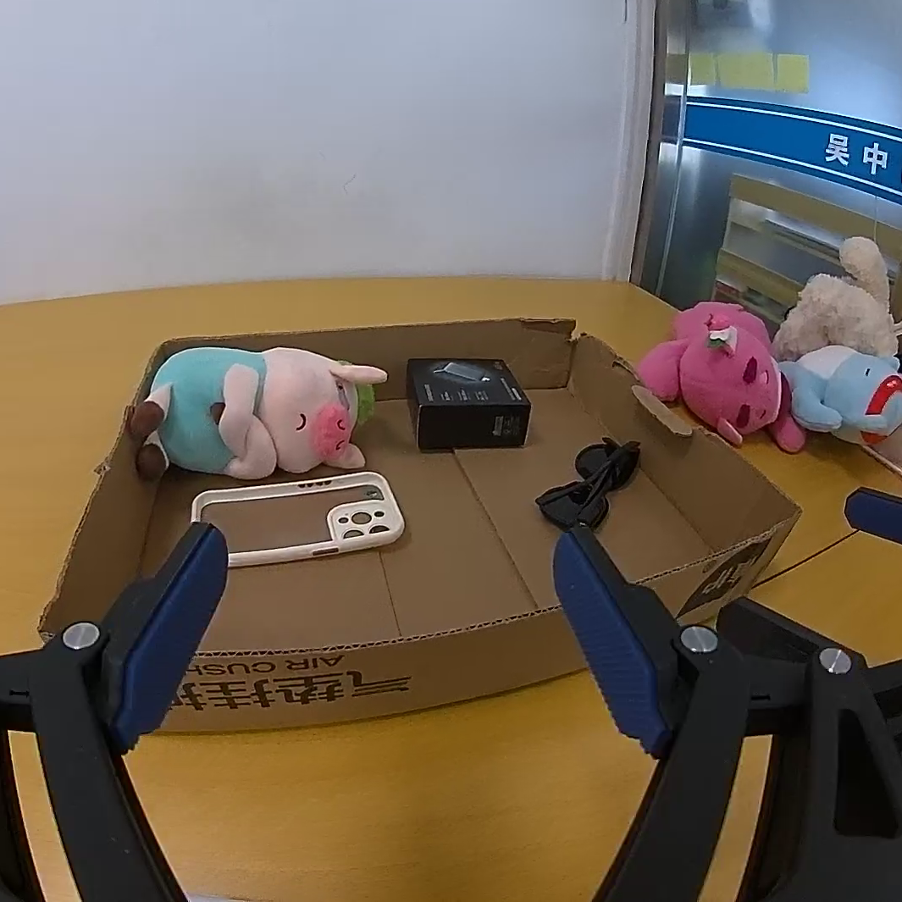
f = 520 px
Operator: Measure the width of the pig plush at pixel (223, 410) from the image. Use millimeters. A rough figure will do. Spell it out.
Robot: ninety-seven millimetres
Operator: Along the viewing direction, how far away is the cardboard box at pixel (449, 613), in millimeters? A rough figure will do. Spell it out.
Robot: three hundred four millimetres
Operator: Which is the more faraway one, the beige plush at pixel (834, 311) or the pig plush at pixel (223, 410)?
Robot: the beige plush
